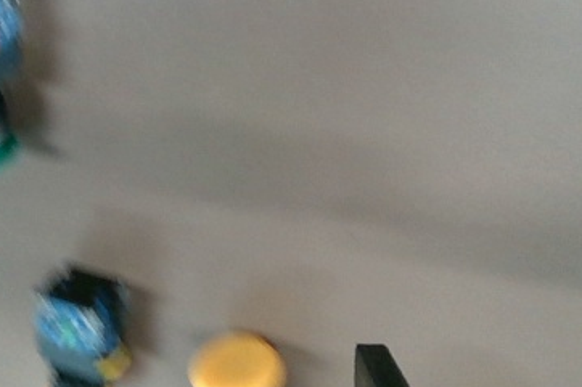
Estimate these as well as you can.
In this image, how far are the gripper's fingertips from the yellow button at 238,374?
(1) 7.1 in
(2) 4.5 in
Answer: (2)
